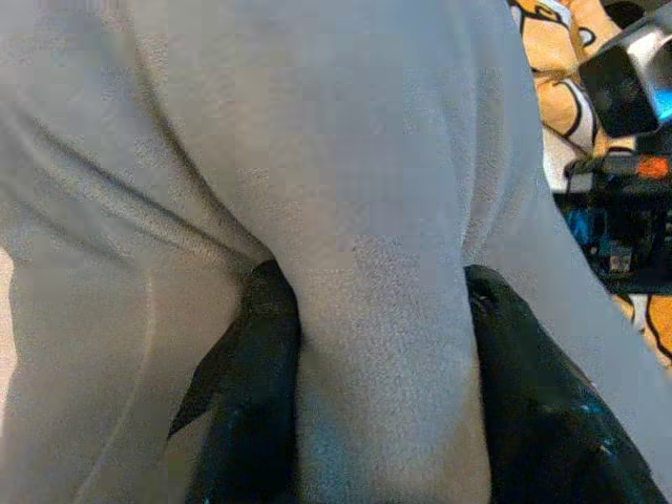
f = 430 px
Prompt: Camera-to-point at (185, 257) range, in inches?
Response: 3.8

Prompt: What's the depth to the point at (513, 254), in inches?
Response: 4.6

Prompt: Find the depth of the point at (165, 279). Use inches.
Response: 3.8

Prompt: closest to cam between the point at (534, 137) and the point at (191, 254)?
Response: point at (191, 254)

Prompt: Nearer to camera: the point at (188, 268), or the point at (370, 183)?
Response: point at (370, 183)

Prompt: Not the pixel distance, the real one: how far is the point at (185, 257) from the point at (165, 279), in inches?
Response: 0.3

